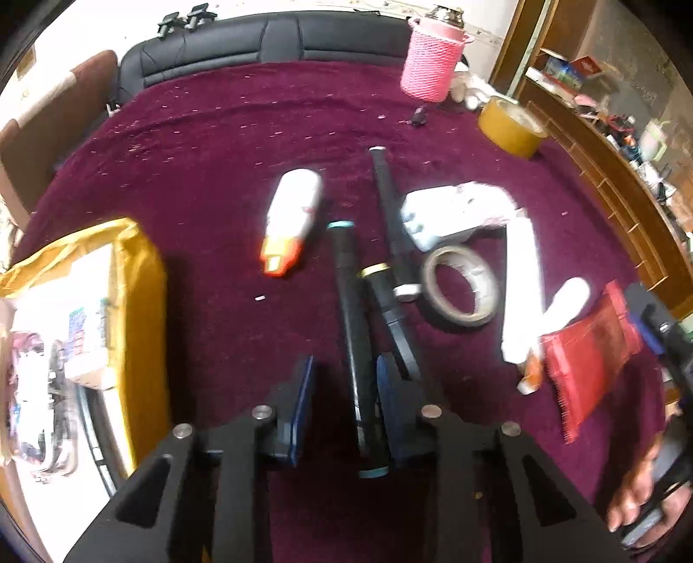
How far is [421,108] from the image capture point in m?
0.286

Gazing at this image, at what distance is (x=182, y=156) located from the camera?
0.619 feet

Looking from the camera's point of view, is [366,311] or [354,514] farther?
[366,311]

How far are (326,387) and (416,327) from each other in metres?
0.059

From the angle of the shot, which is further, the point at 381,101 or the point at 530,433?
the point at 381,101

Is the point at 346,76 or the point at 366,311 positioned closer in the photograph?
the point at 366,311

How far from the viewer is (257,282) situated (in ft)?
0.467

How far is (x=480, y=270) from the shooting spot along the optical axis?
0.154 m

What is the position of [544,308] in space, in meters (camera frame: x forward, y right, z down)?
(0.164, 0.153, 0.013)

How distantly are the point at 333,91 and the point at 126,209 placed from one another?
283 mm

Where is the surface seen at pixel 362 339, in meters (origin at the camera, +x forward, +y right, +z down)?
(0.123, 0.008, 0.022)

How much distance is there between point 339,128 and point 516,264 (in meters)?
0.204

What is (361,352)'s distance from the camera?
0.394 ft

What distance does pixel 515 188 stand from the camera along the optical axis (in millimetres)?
234

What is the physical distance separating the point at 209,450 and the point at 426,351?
114 mm

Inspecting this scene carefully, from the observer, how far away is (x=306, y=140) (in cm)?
21.2

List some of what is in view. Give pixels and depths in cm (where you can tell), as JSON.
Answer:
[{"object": "yellow bag", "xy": [139, 311], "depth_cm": 9.1}, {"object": "tape ring", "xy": [458, 286]}, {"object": "orange cap", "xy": [282, 253], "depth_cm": 13.5}, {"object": "gold band", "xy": [375, 270]}]

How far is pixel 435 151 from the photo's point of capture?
235 millimetres
